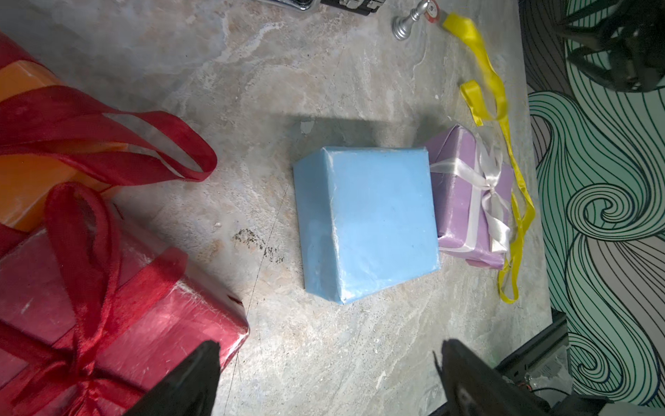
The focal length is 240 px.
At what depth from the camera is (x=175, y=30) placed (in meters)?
0.23

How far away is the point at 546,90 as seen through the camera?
57.9 cm

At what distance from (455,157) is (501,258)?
5.73 inches

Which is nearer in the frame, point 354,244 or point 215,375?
point 215,375

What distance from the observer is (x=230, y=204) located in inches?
9.49

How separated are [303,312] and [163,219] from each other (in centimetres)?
16.8

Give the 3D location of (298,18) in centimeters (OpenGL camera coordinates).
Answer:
(-4.2, 21.4, -29.1)

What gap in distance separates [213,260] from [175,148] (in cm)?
10.5

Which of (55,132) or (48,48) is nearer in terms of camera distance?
(55,132)

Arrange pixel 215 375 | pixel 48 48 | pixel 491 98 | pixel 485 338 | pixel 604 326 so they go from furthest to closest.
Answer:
pixel 604 326
pixel 491 98
pixel 485 338
pixel 48 48
pixel 215 375

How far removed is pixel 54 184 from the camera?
125mm

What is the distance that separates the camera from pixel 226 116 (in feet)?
0.81

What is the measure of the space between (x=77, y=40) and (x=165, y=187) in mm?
127

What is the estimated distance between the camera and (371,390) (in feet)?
0.99

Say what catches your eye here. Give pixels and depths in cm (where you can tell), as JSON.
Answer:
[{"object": "orange box", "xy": [28, 173]}, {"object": "tied red bow", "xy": [83, 254], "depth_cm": 12.5}]

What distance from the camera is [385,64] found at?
0.36 m

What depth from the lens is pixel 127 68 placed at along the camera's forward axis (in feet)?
0.69

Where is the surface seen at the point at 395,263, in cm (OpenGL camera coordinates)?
(6.1, -5.1, -23.2)
